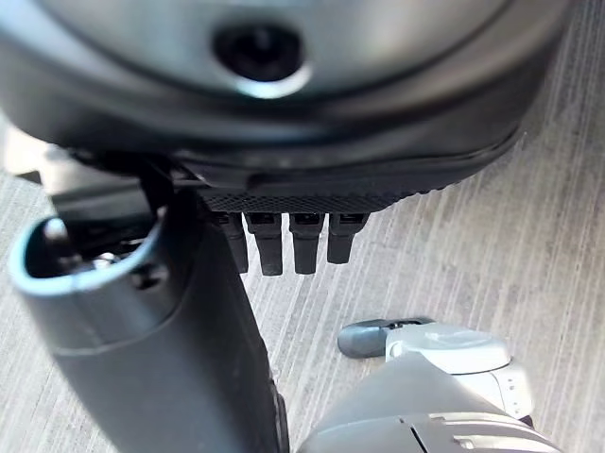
(1) Next: depth of pixel (219, 335) minus depth of pixel (78, 48). Answer in cm. Answer in JSON.
Solution: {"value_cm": 3.9}
(2) How far is pixel (127, 438) from where the picture was taken? Answer in cm. Answer in JSON.
Solution: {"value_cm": 9.0}
(3) How far does the camera sit from pixel (585, 150)? Answer in cm. Answer in JSON.
Solution: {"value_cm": 54.9}
